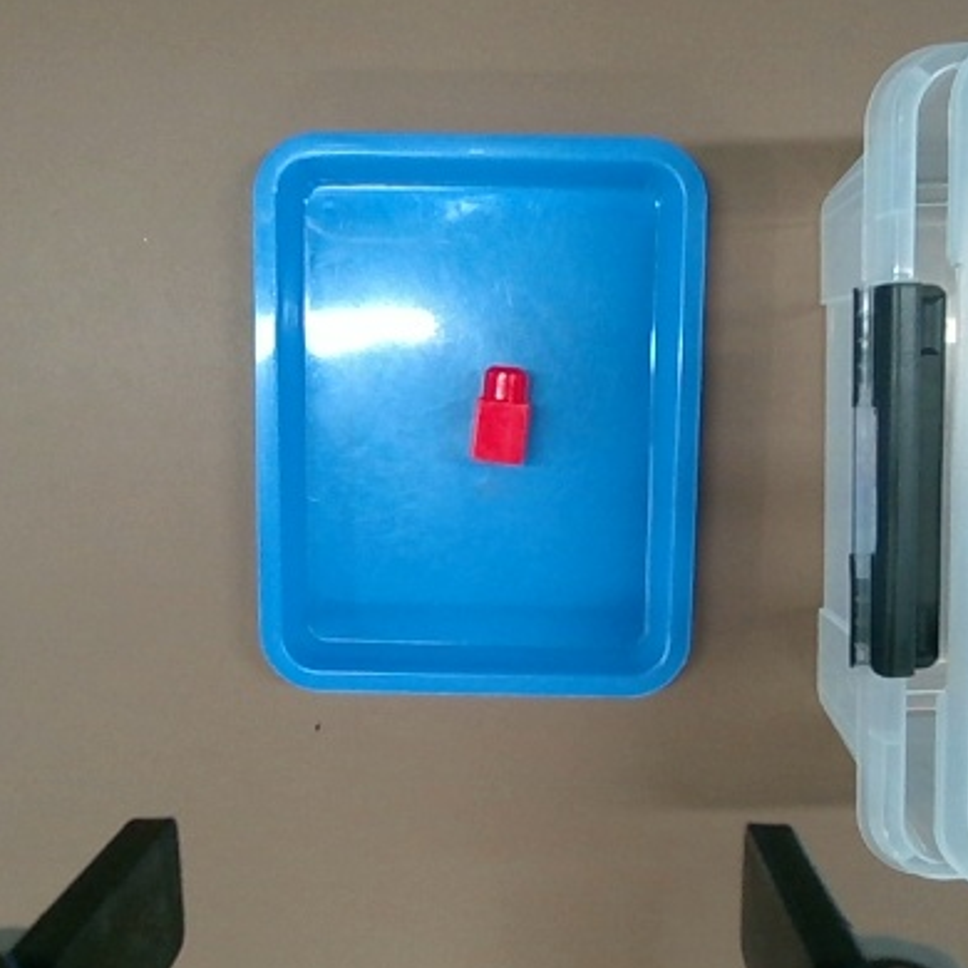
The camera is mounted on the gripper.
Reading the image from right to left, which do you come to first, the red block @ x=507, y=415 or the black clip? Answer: The black clip.
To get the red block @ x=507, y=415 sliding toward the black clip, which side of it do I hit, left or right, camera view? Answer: Left.
